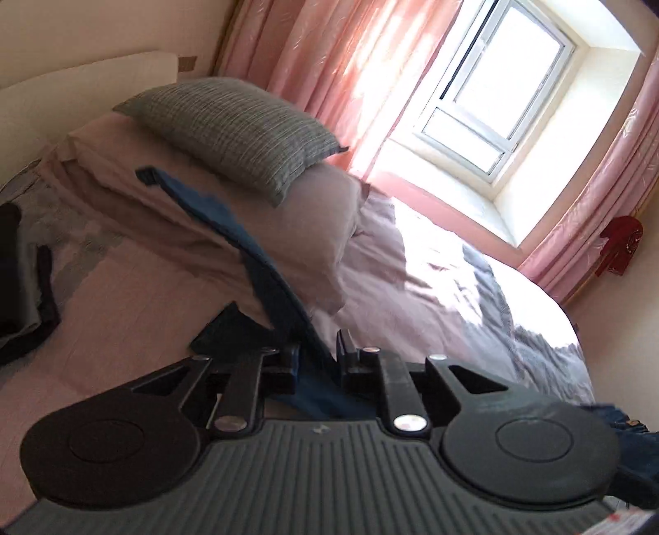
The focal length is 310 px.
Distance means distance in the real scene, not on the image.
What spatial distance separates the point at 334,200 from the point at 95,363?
21.47 inches

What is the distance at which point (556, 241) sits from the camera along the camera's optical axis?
154.4 cm

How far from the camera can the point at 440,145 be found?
1989 mm

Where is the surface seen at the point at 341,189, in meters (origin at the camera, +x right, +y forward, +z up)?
(0.033, 0.680, 0.187)

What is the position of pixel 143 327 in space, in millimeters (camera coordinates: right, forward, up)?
(-301, 433, -92)

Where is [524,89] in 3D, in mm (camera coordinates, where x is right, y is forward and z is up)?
(1424, 1568, 1313)

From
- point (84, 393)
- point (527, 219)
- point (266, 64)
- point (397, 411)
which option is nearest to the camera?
point (397, 411)

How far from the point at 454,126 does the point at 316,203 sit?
1857mm

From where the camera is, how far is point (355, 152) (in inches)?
60.89

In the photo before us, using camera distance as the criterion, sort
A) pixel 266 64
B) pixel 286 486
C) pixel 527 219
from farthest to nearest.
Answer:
pixel 527 219
pixel 266 64
pixel 286 486

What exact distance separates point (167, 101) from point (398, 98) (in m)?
1.22

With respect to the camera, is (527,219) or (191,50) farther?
(527,219)

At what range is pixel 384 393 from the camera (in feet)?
0.24

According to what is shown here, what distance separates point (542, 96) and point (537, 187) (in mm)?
712

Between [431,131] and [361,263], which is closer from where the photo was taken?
[361,263]

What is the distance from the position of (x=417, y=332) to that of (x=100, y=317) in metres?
0.68

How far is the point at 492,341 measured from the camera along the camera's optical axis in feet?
2.66

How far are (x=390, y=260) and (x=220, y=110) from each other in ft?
1.98

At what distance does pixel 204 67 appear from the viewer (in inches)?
42.45

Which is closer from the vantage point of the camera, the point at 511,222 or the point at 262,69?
the point at 262,69

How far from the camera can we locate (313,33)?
3.530 ft

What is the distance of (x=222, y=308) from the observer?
527 millimetres

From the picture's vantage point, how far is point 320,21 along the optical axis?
3.403 ft
